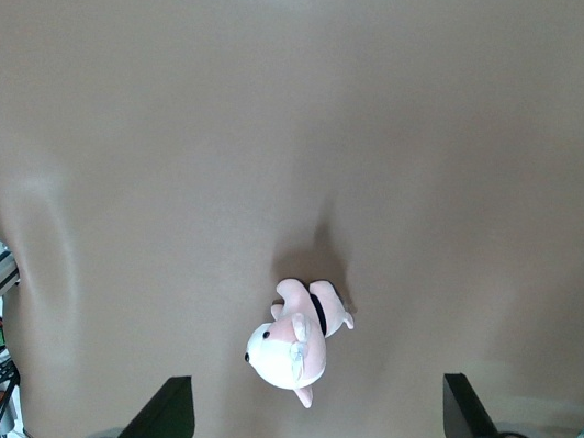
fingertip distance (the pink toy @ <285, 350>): 435 millimeters.
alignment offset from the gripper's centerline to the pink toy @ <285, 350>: 67 millimeters to the left, 156 millimeters down.
